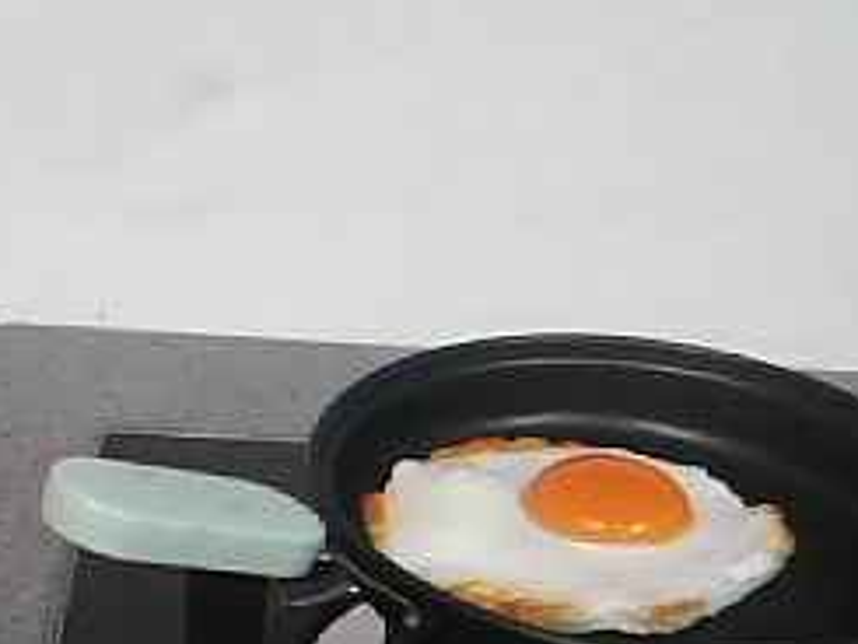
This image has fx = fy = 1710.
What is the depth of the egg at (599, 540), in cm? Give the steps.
Real span ≈ 10.4 cm
Opposite edges: (365, 507), (781, 566)
Span in pixels = √((781 - 365)² + (566 - 507)²) = 420 px
Distance = focal length × real span / span in pixels = 1710 × 10.4 / 420 = 42.3 cm
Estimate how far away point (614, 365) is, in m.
0.500
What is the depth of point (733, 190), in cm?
67.8
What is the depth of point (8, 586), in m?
0.537
